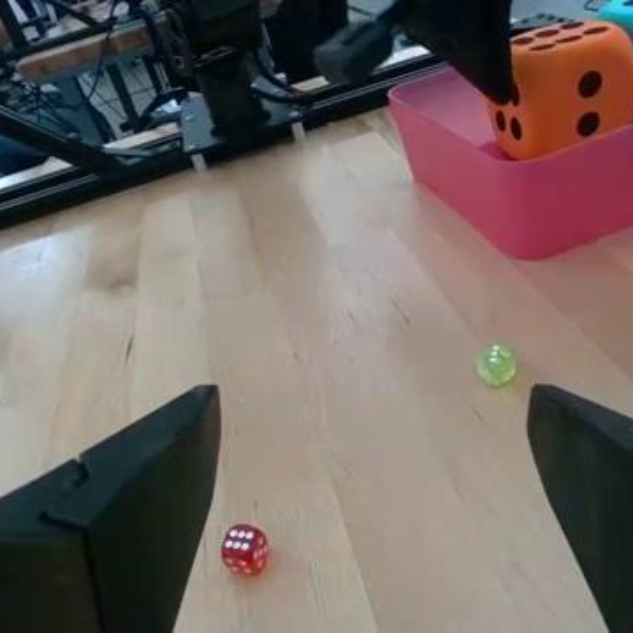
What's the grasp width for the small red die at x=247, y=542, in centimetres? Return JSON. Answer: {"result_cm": 1.8}
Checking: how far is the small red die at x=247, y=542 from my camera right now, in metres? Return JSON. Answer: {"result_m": 0.219}
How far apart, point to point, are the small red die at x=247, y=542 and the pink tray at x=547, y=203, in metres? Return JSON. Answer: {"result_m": 0.238}
